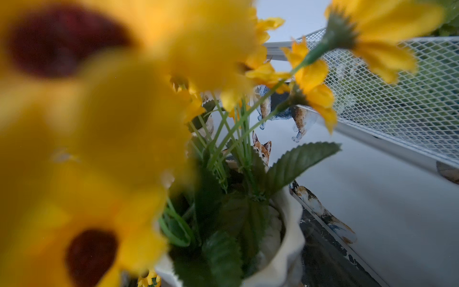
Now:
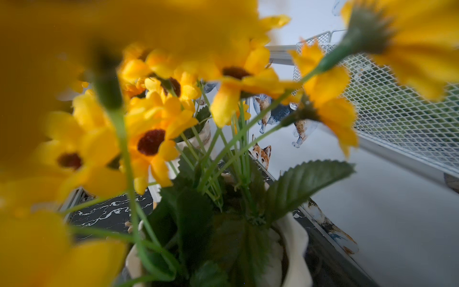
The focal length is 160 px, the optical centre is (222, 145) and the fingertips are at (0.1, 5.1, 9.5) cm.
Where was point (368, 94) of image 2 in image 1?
[363, 87]
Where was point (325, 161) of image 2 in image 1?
[316, 143]
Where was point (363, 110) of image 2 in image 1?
[358, 103]
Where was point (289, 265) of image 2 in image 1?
[286, 231]
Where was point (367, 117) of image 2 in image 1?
[362, 109]
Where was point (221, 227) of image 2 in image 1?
[227, 204]
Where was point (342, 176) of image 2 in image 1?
[330, 154]
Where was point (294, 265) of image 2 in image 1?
[290, 230]
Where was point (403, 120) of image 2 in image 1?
[395, 111]
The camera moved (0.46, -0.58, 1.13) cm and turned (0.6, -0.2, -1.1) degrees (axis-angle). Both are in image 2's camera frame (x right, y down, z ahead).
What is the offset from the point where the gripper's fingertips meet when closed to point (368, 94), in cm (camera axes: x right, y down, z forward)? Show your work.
In image 1: (363, 87)
Lens distortion: small
Without the rotation = (363, 87) rotated by (-0.6, 0.2, 1.1) degrees = (365, 91)
Disparity in x = 365 - 368 = -3 px, too small to triangulate
Estimated depth ≈ 20.6 cm
Right of the camera ≈ 18.8 cm
Down from the camera ≈ -6.1 cm
From the fingertips = (right, down, depth) - fingertips = (18.8, -6.1, 20.6) - (0.1, 5.1, 9.5) = (18.7, -11.2, 11.1) cm
Between the fingers? no
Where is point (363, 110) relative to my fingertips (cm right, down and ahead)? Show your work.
In image 1: (358, 103)
Lens distortion: small
Without the rotation = (358, 103) rotated by (-0.6, 0.2, 1.1) degrees = (359, 107)
Disparity in x = 359 - 363 = -4 px, too small to triangulate
Estimated depth ≈ 21.6 cm
Right of the camera ≈ 19.0 cm
Down from the camera ≈ -4.4 cm
From the fingertips = (right, down, depth) - fingertips = (19.0, -4.4, 21.6) - (0.1, 5.1, 9.5) = (18.9, -9.5, 12.1) cm
Between the fingers? no
